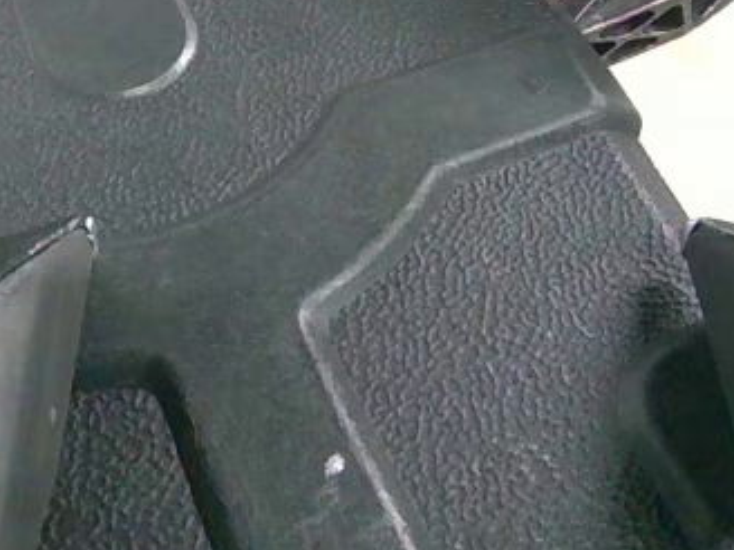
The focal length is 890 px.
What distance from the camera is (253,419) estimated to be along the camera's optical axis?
96mm

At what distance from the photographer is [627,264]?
110 millimetres

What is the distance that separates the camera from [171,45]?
122 mm

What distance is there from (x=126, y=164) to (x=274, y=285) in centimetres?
2.6

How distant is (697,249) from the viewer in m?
0.10

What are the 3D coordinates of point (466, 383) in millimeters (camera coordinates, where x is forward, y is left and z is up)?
(101, -11, -12)

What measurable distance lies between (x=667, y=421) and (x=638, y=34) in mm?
90

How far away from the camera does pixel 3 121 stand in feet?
0.37

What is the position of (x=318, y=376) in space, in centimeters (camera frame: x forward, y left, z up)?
(9.9, 0.5, -1.1)

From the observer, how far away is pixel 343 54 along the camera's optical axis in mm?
123

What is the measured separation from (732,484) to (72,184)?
84 millimetres

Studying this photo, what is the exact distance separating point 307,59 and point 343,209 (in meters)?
0.03

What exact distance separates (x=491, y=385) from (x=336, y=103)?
1.71 inches

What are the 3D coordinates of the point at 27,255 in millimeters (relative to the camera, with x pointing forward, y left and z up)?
(84, 33, 2)

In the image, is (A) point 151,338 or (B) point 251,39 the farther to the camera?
(B) point 251,39

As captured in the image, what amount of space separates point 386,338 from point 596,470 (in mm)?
26

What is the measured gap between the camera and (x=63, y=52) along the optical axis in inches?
4.70

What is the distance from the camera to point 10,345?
76 mm

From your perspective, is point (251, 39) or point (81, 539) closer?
point (81, 539)

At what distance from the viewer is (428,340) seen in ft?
0.34

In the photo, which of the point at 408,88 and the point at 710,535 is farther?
the point at 408,88
